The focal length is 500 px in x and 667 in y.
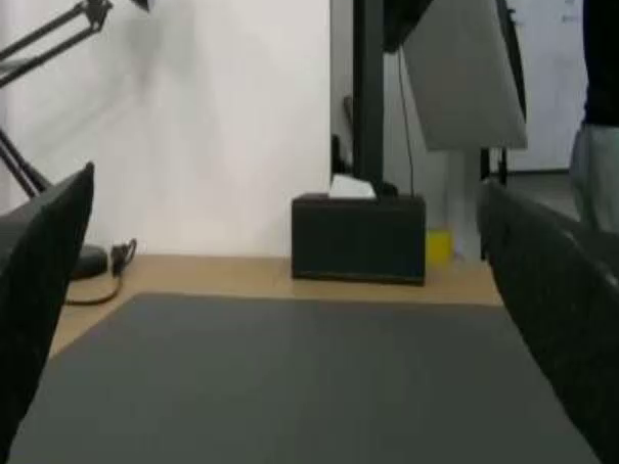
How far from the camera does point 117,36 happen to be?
0.949m

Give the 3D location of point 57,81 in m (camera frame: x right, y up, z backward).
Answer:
(-0.523, 0.235, -0.965)

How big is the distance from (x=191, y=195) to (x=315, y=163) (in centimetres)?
24.7

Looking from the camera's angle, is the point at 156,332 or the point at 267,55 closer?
the point at 156,332

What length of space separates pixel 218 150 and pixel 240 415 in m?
0.615

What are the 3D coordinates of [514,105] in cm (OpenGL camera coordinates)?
(73.2, 34.7, -189.3)

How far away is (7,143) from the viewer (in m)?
0.768

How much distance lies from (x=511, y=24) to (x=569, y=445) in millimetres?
1902

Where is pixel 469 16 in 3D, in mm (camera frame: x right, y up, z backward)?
(580, 598, -1893)

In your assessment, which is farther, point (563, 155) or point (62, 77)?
point (563, 155)

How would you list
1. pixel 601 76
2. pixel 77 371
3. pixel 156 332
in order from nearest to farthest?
pixel 77 371 → pixel 156 332 → pixel 601 76

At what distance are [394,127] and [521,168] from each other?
0.698 metres

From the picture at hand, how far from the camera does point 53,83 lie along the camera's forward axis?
0.966 m

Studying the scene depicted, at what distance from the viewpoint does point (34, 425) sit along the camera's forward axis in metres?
0.365

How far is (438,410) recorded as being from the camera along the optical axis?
414 millimetres

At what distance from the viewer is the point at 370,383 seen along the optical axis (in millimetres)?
453

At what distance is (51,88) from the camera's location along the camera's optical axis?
967mm

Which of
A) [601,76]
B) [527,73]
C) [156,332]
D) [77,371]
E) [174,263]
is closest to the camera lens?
[77,371]

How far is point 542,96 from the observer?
279.7 centimetres

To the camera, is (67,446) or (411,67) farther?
(411,67)

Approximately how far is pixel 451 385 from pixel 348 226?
33.3 cm

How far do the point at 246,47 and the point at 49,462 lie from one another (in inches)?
28.35

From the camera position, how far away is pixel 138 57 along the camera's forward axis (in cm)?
94.9
